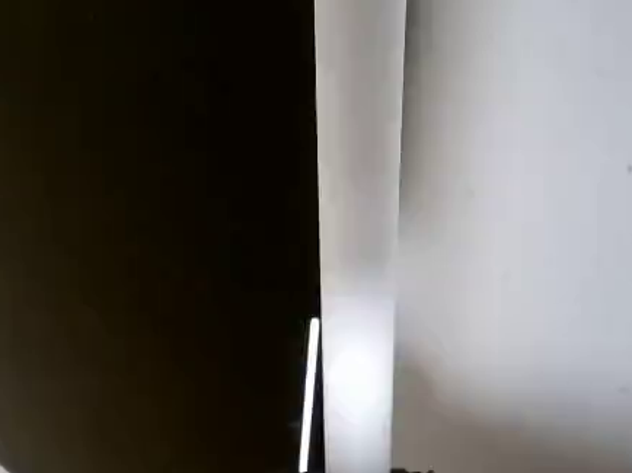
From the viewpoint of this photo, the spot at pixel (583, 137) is 0.10 m away.
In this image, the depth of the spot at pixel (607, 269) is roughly 0.11 m.
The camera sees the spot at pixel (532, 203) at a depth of 0.11 m.
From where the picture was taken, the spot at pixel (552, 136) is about 0.10 m away.
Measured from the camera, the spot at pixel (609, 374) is 0.11 m away.
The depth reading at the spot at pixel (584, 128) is 0.10 m.
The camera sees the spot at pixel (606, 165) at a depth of 0.10 m.
